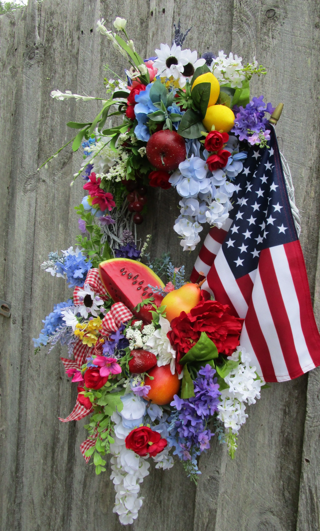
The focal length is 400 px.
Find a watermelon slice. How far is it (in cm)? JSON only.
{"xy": [130, 284], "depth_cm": 72.9}
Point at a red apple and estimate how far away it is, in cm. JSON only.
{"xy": [166, 149], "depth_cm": 67.0}
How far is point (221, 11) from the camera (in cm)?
80.3
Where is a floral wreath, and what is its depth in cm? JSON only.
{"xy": [152, 322], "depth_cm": 68.6}
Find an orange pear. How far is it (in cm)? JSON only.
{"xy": [181, 300], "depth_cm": 67.8}
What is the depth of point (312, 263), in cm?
73.6
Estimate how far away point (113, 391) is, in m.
0.71
